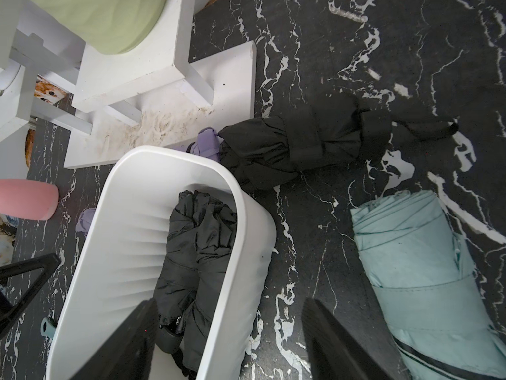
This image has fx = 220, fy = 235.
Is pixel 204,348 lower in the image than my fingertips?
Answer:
Yes.
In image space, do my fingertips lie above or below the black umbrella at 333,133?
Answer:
The fingertips appear below the black umbrella at 333,133 in the photo.
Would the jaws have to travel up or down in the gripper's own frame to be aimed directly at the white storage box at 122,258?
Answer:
In the gripper frame, the vertical direction toward the white storage box at 122,258 is down.
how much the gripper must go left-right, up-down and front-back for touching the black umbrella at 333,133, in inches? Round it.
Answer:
The black umbrella at 333,133 is 4 inches to the right, 1 inch up and 6 inches forward.
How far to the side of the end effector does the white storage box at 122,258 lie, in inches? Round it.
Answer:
5 inches to the left.
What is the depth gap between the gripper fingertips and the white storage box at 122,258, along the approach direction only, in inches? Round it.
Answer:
Around 5 inches to go.
